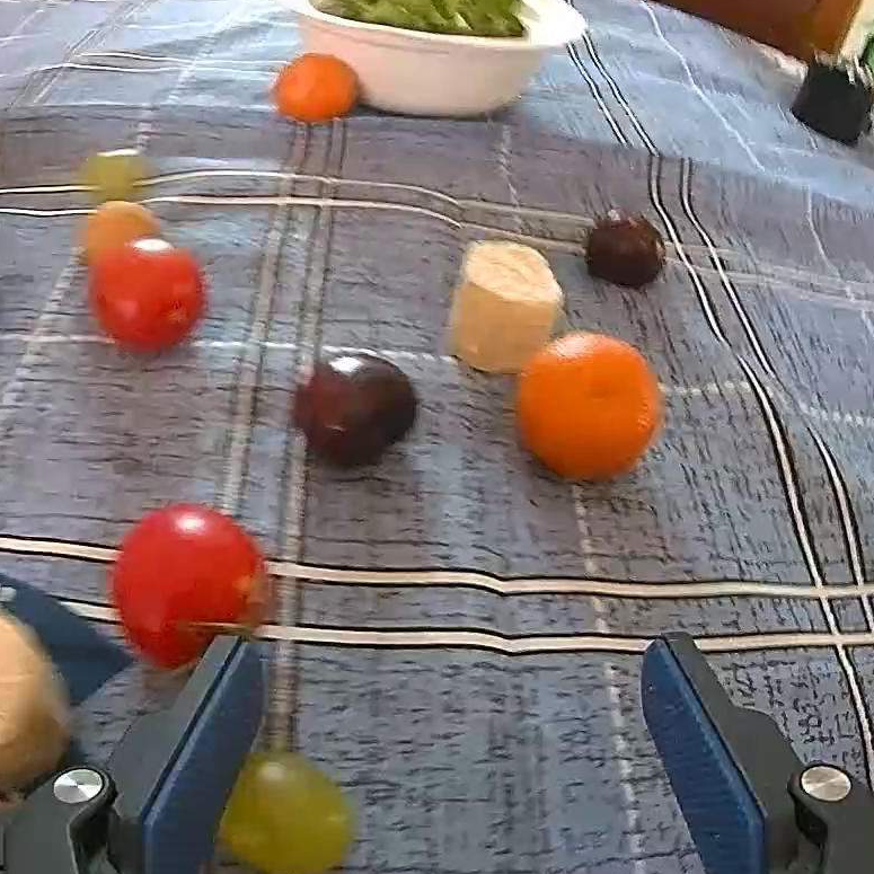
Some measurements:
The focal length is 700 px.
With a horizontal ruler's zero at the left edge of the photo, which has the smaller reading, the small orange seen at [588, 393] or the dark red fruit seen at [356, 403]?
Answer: the dark red fruit
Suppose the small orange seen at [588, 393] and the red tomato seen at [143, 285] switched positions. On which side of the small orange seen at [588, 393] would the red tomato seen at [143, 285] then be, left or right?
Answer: right
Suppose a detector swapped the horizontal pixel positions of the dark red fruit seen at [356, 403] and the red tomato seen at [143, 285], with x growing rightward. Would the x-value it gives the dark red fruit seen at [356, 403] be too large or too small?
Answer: too small
